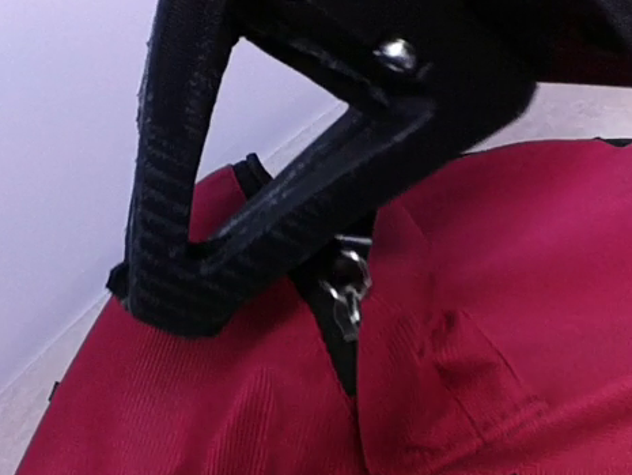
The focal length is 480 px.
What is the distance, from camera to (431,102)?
7.4cm

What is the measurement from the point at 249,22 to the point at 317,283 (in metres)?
0.06

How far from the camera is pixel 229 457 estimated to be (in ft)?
0.33

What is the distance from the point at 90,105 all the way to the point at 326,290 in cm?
52.2

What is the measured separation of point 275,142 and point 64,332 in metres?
0.39

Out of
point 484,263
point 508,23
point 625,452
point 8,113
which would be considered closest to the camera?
point 508,23

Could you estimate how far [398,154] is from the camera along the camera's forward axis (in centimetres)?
7.8

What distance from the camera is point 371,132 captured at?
0.08 m

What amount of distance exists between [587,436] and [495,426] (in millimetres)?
25

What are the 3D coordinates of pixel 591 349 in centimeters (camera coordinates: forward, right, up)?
(11.5, 7.6, -3.0)

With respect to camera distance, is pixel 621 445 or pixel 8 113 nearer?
pixel 621 445

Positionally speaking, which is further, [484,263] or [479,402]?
[484,263]

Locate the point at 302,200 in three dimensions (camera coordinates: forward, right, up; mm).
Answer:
(79, -2, 6)

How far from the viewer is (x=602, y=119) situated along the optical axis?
0.41m

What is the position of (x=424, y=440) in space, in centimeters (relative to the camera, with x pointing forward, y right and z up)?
(10.8, 2.7, -4.9)

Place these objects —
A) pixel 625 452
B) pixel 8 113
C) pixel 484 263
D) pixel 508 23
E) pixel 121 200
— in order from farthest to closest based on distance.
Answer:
pixel 121 200 → pixel 8 113 → pixel 484 263 → pixel 625 452 → pixel 508 23

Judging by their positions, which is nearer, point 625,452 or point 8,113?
point 625,452

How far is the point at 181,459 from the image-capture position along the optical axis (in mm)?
101

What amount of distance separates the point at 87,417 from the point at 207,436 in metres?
0.04

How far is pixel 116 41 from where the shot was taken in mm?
516

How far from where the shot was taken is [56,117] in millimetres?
502

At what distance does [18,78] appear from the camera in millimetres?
461
